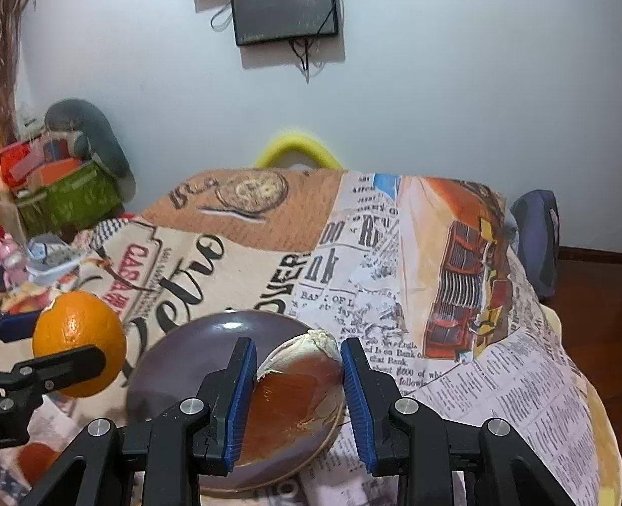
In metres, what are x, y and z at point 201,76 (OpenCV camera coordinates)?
(-0.457, -0.765, 1.126)

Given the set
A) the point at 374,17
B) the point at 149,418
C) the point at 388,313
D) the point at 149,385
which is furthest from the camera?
the point at 374,17

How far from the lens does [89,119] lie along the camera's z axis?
3.676ft

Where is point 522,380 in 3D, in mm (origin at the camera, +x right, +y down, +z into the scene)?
(205, 117, 230)

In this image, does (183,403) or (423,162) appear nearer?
(183,403)

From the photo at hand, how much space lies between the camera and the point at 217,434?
6.7cm

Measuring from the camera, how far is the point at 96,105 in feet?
3.971

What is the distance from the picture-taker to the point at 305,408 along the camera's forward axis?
10.5 cm

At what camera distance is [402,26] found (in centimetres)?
91.7

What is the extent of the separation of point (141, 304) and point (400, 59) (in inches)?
46.28

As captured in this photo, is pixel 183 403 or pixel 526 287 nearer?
pixel 183 403

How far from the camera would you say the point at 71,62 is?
3.498 ft

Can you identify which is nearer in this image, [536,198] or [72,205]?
[536,198]

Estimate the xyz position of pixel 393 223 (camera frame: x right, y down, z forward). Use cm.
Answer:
(12.1, -4.4, 44.4)

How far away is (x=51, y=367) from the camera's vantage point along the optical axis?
4.03 inches

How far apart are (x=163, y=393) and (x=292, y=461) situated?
135mm

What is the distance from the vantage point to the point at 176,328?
300mm

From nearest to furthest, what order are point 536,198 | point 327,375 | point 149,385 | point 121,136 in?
point 327,375
point 149,385
point 536,198
point 121,136

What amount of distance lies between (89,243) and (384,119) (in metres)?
1.163

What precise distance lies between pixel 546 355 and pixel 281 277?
33.6cm

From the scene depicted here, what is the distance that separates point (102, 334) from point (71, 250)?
0.672m

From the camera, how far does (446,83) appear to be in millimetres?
1012

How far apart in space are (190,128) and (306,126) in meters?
0.530
